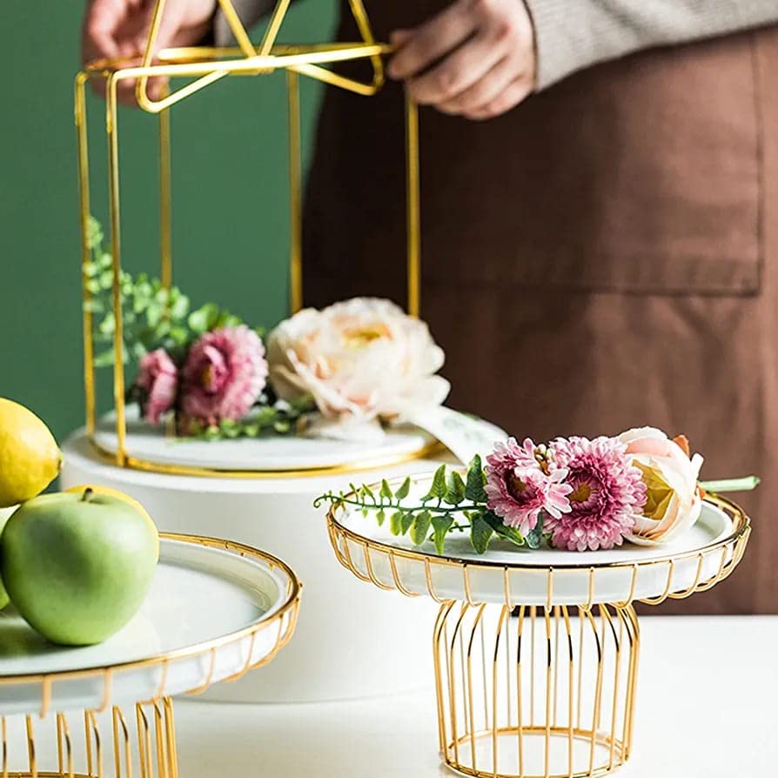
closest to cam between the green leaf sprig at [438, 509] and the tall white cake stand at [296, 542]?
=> The green leaf sprig
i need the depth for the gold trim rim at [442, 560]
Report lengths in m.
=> 1.001 m
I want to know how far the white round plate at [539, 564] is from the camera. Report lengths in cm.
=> 99.1 cm
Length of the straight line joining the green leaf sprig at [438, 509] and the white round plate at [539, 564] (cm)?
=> 7.6 cm
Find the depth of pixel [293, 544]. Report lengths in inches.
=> 47.9 in
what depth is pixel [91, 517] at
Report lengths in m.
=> 0.938 m
